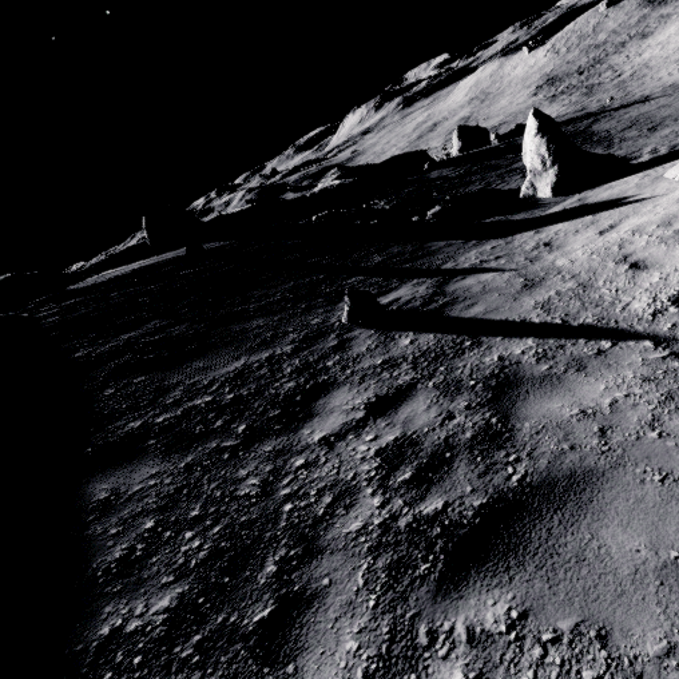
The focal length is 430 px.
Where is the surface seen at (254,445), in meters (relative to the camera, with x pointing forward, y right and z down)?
(4.30, -0.83, 1.07)

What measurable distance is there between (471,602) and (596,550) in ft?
2.51

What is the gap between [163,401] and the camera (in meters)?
5.70

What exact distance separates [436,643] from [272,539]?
142cm

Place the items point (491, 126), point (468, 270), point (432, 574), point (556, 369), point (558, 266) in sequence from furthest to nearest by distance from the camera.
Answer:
point (491, 126) → point (468, 270) → point (558, 266) → point (556, 369) → point (432, 574)

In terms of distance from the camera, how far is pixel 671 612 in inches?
72.8

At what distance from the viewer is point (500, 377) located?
420cm

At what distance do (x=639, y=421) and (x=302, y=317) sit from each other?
570 centimetres

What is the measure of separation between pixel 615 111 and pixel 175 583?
3993 cm

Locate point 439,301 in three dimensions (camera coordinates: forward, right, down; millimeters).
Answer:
(6803, 1620, -601)

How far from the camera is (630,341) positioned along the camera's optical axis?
4.08 meters

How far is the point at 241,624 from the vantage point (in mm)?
2537

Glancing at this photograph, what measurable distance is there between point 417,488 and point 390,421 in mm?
982

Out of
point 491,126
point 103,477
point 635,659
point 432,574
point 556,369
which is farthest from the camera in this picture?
point 491,126

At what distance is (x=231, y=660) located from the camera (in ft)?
7.71

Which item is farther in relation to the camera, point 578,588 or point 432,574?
point 432,574

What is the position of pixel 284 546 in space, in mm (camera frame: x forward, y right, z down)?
(3007, -383, 1464)

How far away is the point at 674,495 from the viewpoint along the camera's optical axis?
2394 millimetres

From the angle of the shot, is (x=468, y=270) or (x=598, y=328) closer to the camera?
(x=598, y=328)

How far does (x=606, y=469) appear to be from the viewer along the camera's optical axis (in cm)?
273

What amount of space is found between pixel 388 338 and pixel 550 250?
13.2ft

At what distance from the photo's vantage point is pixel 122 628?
2.70 meters

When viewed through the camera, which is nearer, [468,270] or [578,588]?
[578,588]
